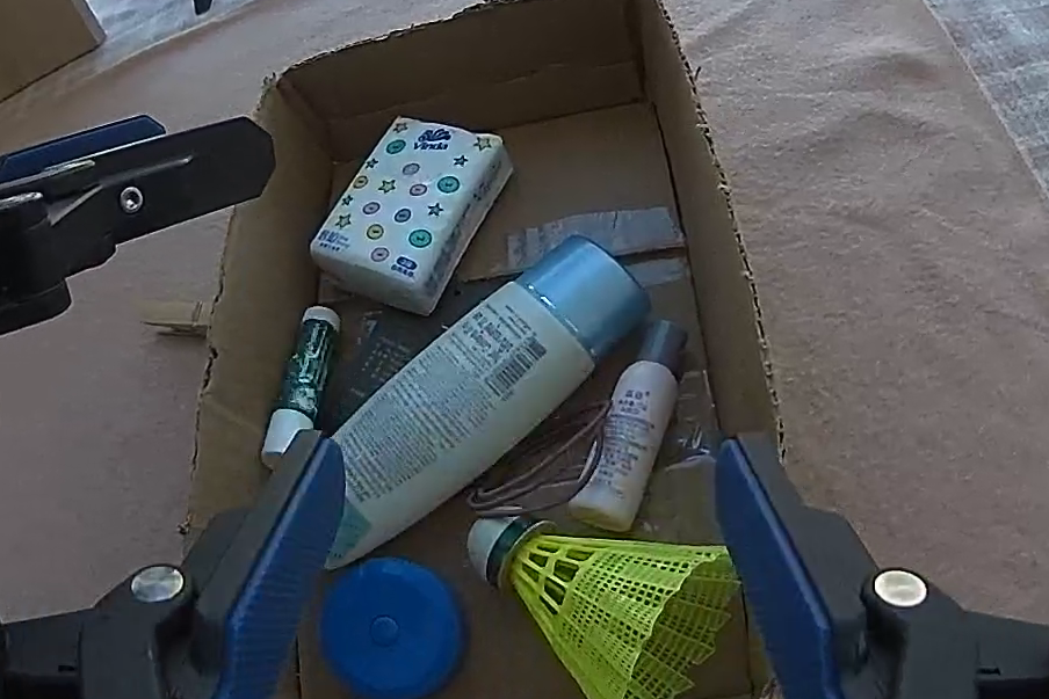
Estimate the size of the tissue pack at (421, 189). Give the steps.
Real size ≈ 7.7 cm
Endpoints: (361, 294), (458, 127)
Size in the image = √((458 − 361)² + (294 − 127)²) = 193 px
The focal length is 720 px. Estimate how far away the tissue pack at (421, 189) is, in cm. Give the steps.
Depth = focal length × real size ÷ size in the image = 720 × 7.7 ÷ 193 = 28.7 cm
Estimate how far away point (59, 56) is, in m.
0.496
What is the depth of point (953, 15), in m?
0.307
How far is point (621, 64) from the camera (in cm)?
29.9
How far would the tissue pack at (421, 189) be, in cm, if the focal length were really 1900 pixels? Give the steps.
Depth = focal length × real size ÷ size in the image = 1900 × 7.7 ÷ 193 = 75.8 cm
